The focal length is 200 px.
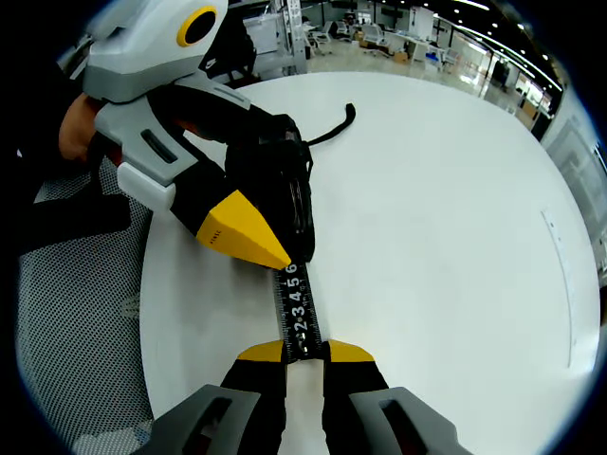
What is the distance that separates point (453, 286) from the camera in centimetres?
13.2

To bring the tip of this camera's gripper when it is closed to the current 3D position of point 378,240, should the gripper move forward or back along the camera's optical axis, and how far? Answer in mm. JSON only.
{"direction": "forward", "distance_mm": 30}

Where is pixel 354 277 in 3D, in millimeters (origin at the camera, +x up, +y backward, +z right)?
(-27, -145, 36)

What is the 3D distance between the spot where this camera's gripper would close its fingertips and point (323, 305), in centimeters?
2.2

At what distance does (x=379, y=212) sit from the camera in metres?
0.165

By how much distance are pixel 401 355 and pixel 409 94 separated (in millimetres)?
413

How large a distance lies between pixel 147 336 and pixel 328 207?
0.694 ft

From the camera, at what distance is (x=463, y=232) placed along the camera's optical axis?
151 mm

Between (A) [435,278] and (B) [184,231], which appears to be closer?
(A) [435,278]

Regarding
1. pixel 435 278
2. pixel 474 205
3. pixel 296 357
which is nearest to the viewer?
pixel 296 357

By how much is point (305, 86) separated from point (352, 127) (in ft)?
0.573

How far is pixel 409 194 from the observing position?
171 millimetres

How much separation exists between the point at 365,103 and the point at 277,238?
270 millimetres

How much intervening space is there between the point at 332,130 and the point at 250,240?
17.7cm

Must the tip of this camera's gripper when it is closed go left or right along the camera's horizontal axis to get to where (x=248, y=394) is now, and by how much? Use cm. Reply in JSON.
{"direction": "left", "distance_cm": 2.4}

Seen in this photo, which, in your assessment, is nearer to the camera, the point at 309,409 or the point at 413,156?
the point at 309,409

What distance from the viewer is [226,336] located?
0.132 m

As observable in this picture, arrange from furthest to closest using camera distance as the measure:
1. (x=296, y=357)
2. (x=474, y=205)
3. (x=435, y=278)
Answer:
(x=474, y=205) > (x=435, y=278) > (x=296, y=357)

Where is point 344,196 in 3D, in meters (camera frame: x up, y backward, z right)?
(0.040, -0.174, 0.035)

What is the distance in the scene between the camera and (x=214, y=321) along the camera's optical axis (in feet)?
0.451

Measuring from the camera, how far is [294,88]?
294 mm

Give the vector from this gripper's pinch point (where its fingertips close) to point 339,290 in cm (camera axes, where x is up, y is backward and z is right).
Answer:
(2.6, -1.6, 2.0)

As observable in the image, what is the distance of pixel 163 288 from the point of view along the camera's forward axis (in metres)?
0.151

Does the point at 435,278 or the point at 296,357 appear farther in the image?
the point at 435,278

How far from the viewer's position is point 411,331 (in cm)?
12.3

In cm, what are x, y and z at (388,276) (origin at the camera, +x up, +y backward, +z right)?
(-2.7, -14.2, 6.3)

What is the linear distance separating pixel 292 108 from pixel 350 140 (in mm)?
121
